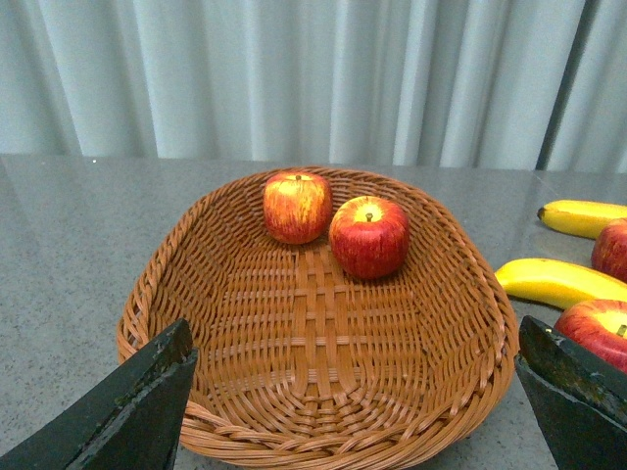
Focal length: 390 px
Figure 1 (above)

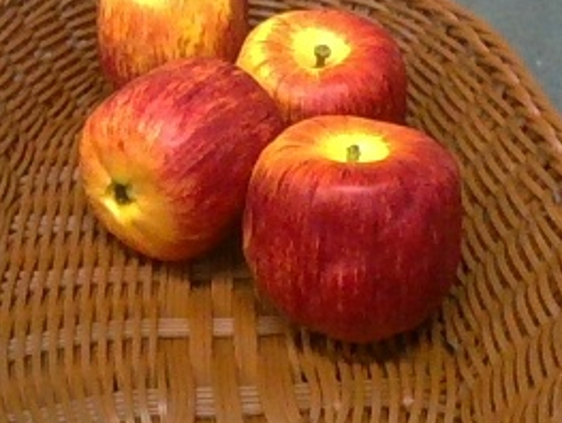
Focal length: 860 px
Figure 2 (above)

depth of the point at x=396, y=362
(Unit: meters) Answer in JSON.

{"value_m": 0.285}

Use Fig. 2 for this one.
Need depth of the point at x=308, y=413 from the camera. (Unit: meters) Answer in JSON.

{"value_m": 0.267}

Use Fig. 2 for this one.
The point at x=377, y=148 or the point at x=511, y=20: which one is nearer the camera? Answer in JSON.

{"value": "point at x=377, y=148"}

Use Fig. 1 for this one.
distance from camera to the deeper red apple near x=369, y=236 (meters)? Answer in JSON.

{"value_m": 0.314}

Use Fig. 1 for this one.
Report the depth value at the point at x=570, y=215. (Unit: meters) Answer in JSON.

{"value_m": 0.446}

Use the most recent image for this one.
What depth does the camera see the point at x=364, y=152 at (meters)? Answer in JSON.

{"value_m": 0.265}

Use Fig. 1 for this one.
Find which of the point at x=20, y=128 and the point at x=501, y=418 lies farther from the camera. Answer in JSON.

{"value": "point at x=20, y=128"}

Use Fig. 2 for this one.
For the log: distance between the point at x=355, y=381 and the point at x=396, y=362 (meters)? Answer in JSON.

{"value_m": 0.016}

